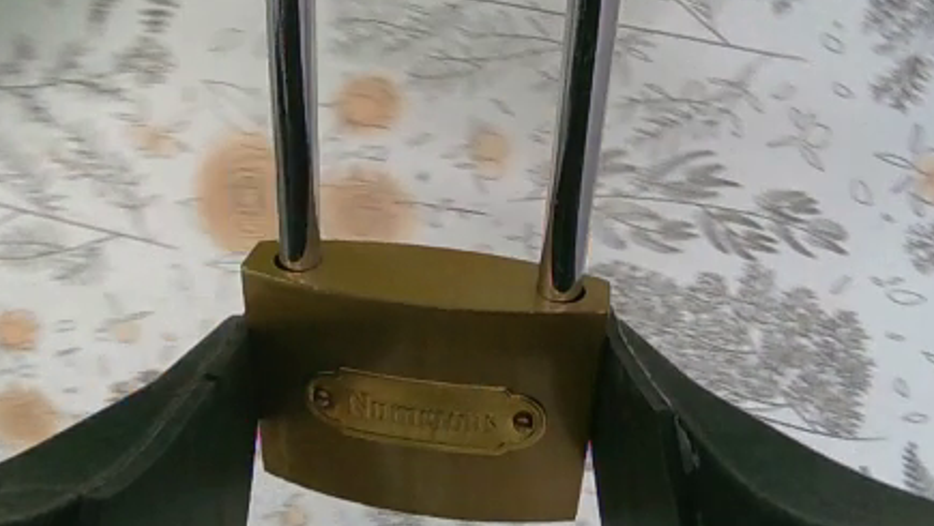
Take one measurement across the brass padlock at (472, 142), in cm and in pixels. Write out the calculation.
True span ≈ 4.6 cm
Edge pixels: (274, 131), (598, 149)
Span in the image = √((598 − 274)² + (149 − 131)²) = 324 px
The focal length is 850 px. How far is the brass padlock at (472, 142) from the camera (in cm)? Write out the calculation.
Depth = focal length × true span / span in the image = 850 × 4.6 / 324 = 12.1 cm
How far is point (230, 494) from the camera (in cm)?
11.3
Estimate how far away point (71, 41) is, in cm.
30.6
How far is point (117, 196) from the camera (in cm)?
31.6
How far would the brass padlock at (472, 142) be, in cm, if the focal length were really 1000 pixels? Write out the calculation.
Depth = focal length × true span / span in the image = 1000 × 4.6 / 324 = 14.2 cm
